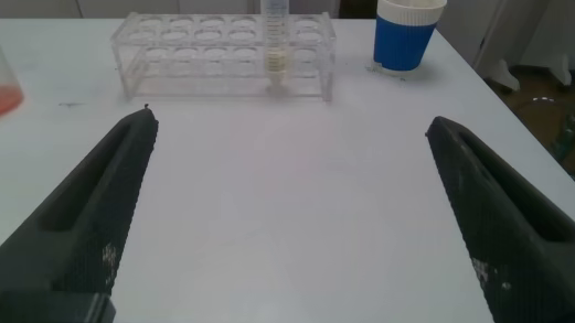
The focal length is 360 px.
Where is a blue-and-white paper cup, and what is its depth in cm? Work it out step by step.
Position in the image: (405, 35)
Edge pixels: (376, 28), (431, 32)
Size in pixels = √((431 - 376)² + (32 - 28)²) = 55 px
Actual size ≈ 6.2 cm
Depth = focal length × actual size / size in pixels = 360 × 6.2 / 55 = 40.6 cm
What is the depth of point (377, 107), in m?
0.40
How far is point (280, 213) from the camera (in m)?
0.29
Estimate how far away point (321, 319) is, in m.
0.23
